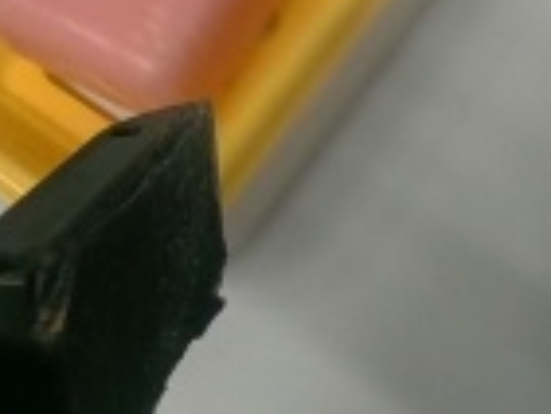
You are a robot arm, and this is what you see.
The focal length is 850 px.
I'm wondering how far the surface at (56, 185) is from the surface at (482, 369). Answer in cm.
12.7 centimeters.
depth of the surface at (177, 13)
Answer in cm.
17.9 centimeters.
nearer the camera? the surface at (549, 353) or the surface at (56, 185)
The surface at (56, 185).
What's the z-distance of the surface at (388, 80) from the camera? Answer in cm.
20.9 centimeters.
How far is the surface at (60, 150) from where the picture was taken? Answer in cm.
20.5 centimeters.
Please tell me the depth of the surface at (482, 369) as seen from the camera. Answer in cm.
18.5 centimeters.
